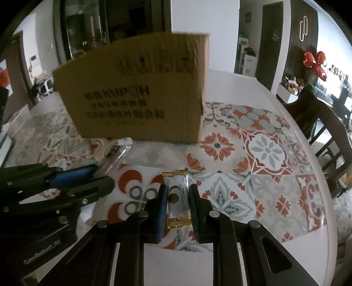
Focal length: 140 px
The segment joining the round table seen at column 263, row 154 and point column 186, row 199 has a length of 15.5 centimeters.
The z-distance from the camera to point column 292, row 181 is 15.2 centimeters.
The small white snack packet seen at column 176, row 193 lies at roughly 11.5 centimeters from the camera.
Measured from the camera, the round table seen at column 263, row 154 is 18.8 centimeters away.
The distance separating the small white snack packet seen at column 176, row 193 and point column 133, row 162 is roughly 9.6 centimeters.
In this image, the depth of point column 192, row 51 is roughly 10.1 centimeters.
In camera coordinates, point column 186, row 199 has a depth of 11.3 centimeters.
Point column 194, row 89 sits 13.3 centimeters from the camera.
